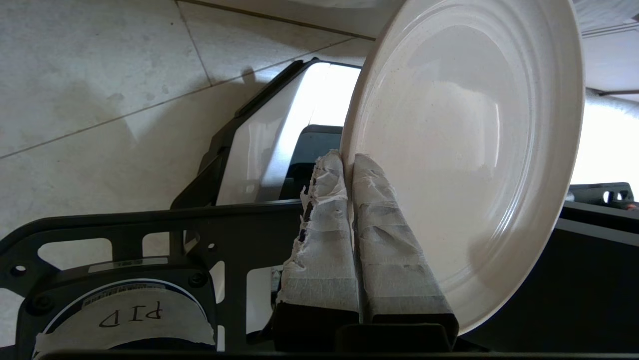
[INFO] the tape label at column 131, row 315 distance from viewpoint: 16.1cm
[INFO] depth at the spot at pixel column 159, row 37: 55.1cm
[INFO] the spot at pixel column 281, row 192 distance from lens: 47.4cm
[INFO] proximity winner the spot at pixel column 97, row 225 vs the spot at pixel column 300, row 69: the spot at pixel column 97, row 225
[INFO] farther from lens, the spot at pixel column 202, row 20 or the spot at pixel column 171, row 314: the spot at pixel column 202, row 20
[INFO] depth reading for the spot at pixel column 55, row 44: 49.3cm
[INFO] point-to-point distance the spot at pixel column 159, row 37–the tape label at column 131, row 315: 53.4cm
